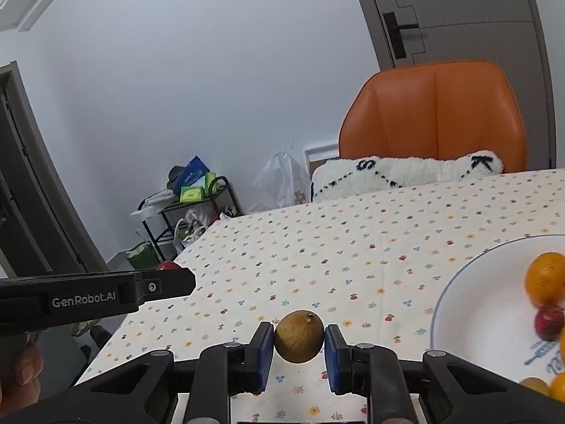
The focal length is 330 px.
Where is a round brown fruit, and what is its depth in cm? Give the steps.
Position in the image: (298, 336)
Edge pixels: (299, 310), (299, 363)
Span in pixels = 363 - 310 = 53 px
Real span ≈ 2.3 cm
Distance from the camera = focal length * real span / span in pixels = 330 * 2.3 / 53 = 14.3 cm
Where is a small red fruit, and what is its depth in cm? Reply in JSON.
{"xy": [550, 321], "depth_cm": 17.7}
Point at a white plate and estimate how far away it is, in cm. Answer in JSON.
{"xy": [469, 314], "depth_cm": 21.6}
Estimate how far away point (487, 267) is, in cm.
23.2
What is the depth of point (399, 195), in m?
0.46
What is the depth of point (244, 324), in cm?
32.1
